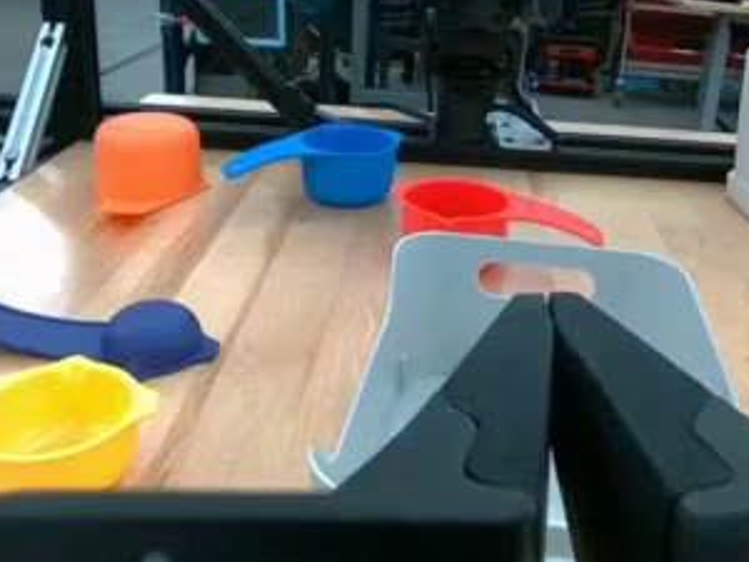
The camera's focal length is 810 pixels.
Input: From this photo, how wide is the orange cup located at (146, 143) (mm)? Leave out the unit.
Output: 77
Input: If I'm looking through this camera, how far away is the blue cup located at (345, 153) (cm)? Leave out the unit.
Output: 60.5
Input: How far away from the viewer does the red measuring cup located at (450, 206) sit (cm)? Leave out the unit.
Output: 55.4
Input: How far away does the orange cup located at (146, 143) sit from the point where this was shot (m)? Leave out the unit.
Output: 0.598
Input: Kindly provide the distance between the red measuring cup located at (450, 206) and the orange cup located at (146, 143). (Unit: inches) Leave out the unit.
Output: 9.3
